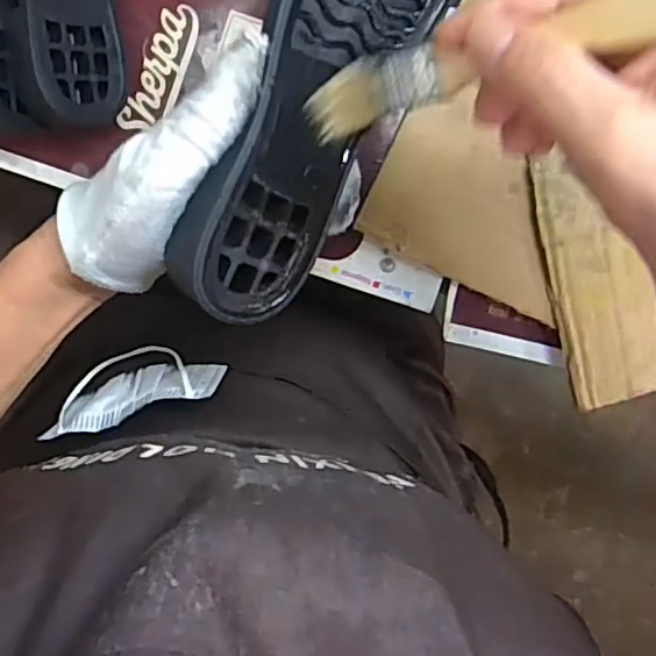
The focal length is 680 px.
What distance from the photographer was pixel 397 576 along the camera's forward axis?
0.694 feet

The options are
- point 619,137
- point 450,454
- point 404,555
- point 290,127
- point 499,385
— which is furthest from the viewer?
point 499,385

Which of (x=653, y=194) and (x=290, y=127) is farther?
(x=290, y=127)

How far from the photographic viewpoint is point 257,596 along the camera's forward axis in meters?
0.189

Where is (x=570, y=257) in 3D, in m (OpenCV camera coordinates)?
(0.140, -0.042, 0.400)

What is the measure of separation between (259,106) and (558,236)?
0.229 meters

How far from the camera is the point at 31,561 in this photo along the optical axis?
202 mm

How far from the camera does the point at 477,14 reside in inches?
8.33

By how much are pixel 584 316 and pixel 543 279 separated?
0.033 meters

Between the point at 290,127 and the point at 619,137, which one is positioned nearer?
the point at 619,137

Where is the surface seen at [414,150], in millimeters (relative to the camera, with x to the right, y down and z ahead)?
(49, -101, 379)

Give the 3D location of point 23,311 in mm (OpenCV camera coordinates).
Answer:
(-127, -7, 277)

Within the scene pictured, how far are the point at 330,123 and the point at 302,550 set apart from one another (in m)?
0.155

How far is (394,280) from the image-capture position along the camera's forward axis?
0.404m

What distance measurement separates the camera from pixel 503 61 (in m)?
0.207

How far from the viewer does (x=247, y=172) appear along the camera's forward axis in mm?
239

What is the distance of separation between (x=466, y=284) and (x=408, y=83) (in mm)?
185

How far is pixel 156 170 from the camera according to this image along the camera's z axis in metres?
0.229

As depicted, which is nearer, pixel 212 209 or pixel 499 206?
pixel 212 209

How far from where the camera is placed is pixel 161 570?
17.5 cm

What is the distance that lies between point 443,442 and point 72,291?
299mm

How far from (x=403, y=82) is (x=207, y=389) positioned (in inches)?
7.26

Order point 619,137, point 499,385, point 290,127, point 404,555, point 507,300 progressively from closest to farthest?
point 619,137 < point 404,555 < point 290,127 < point 507,300 < point 499,385
